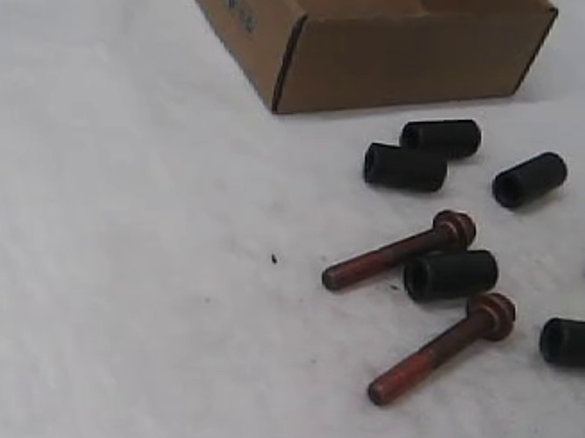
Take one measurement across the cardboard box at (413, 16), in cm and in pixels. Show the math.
Actual size ≈ 17.2 cm
Edges: (206, 16), (555, 16)
Size in the image = 555 − 206 = 349 px
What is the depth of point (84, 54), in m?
0.425
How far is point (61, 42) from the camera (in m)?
0.429
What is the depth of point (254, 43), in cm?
42.4
